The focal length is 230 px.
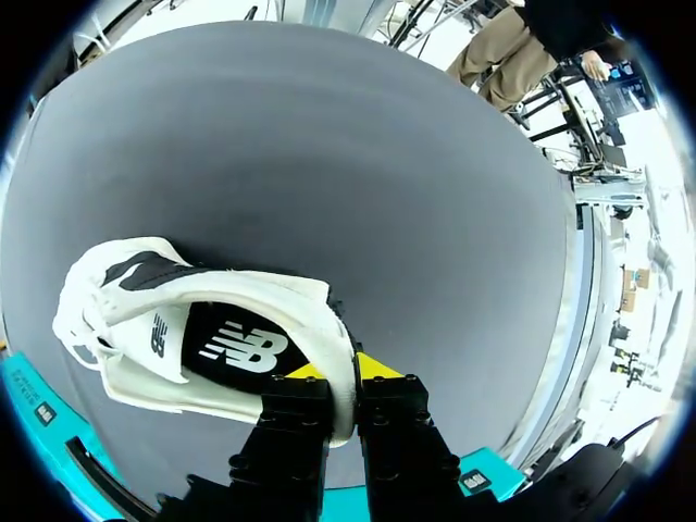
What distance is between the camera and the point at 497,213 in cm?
26.6

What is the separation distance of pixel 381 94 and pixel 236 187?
195 mm

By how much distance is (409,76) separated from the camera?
223 millimetres

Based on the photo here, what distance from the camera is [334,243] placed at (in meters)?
0.206

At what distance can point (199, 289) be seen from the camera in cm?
8.8

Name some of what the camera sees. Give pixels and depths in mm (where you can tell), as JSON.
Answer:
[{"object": "table", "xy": [381, 163], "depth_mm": 216}, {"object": "shoe", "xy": [121, 327]}]

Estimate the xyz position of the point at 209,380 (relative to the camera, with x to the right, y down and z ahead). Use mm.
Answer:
(-79, 65, 103)

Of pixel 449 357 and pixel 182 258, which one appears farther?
pixel 449 357

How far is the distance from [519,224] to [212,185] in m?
0.409

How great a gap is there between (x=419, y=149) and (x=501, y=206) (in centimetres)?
15.5

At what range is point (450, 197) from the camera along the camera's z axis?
240mm

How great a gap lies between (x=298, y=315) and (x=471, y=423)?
38.8 centimetres

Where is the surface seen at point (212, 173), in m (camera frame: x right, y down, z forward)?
(-0.123, -0.086, 0.173)

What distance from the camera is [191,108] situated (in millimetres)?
158

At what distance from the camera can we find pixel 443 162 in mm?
237

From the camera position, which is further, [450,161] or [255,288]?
[450,161]

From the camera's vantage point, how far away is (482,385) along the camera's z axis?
0.907ft
